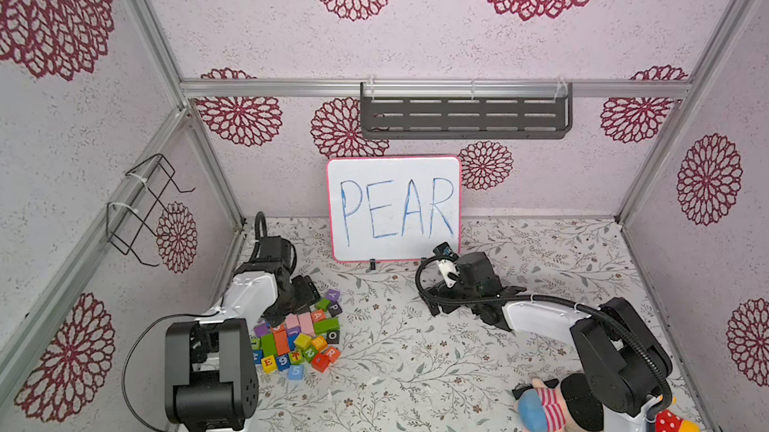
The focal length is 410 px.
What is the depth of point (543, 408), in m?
0.808
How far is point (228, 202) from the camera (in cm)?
119.8
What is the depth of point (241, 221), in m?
1.259
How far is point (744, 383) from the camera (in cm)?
83.9
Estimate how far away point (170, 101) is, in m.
0.942
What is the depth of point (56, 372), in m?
0.642
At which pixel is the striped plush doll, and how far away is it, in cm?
(542, 409), 80.7 cm
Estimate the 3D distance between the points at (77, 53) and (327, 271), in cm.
66.4
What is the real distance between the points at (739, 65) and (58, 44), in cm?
125.5
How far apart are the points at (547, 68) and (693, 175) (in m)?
0.443
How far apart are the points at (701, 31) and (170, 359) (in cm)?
115.3
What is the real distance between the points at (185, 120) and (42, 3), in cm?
33.9
